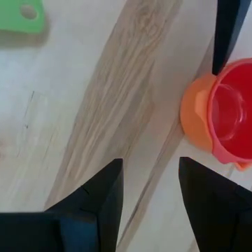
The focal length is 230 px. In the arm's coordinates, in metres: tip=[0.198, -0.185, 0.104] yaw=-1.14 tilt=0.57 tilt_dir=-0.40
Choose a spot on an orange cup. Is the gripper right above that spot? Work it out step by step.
Orange cup: at (195, 115)
Where the gripper would land: (95, 153)
Error right in the image: about 0.071 m
Error up in the image: about 0.031 m
Image right, in the arm's axes = (cos(yaw), sin(yaw)) = (cos(-1.14), sin(-1.14)) = (0.418, -0.909)
Image up, in the arm's axes = (-sin(yaw), cos(yaw)) = (0.909, 0.418)
Move = error right * image right + error up * image up = 0.071 * (0.418, -0.909) + 0.031 * (0.909, 0.418) = (0.058, -0.052) m
Goal = tip + move = (0.198, -0.185) + (0.058, -0.052) = (0.256, -0.237) m
Length of the move = sqrt(0.058^2 + (-0.052)^2) = 0.078 m
Lined up (within 0.02 m)? 0.078 >= 0.02, so no
